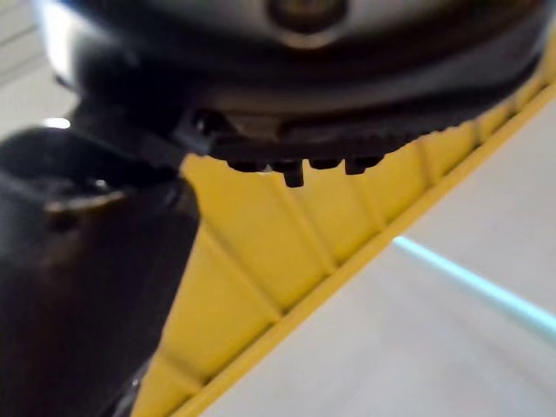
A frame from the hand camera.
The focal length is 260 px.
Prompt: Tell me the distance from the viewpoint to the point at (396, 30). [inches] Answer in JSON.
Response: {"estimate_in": 1.7}

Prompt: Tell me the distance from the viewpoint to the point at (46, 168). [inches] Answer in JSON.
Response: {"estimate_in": 1.8}

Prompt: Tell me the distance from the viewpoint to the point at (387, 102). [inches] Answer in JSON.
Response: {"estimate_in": 2.0}

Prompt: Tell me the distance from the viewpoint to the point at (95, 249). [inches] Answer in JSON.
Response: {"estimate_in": 1.9}

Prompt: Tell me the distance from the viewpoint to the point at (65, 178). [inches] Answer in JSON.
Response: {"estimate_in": 1.8}

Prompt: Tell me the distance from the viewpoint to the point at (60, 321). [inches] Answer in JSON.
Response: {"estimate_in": 1.8}

